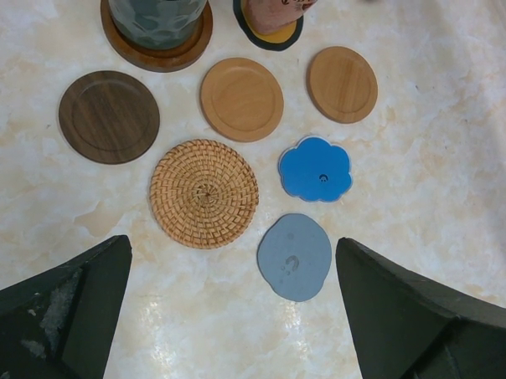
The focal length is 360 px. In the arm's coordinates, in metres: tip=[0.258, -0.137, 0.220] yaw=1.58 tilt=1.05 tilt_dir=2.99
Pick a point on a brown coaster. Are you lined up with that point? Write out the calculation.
Brown coaster: at (110, 116)
Spot straight below the gripper: (172, 253)
Error right in the image ≈ -0.064 m
Error up in the image ≈ 0.126 m
Image right, in the arm's axes = (cos(yaw), sin(yaw)) = (cos(1.58), sin(1.58)) = (-0.009, 1.000)
Image up, in the arm's axes = (-sin(yaw), cos(yaw)) = (-1.000, -0.009)
Move = error right × image right + error up × image up = -0.064 × (-0.009, 1.000) + 0.126 × (-1.000, -0.009) = (-0.125, -0.065) m
Target = tip + move = (0.258, -0.137) + (-0.125, -0.065) = (0.133, -0.202) m
Length of the move = √((-0.125)² + (-0.065)²) = 0.141 m
Lined up (within 0.02 m)? 0.141 ≥ 0.02, so no
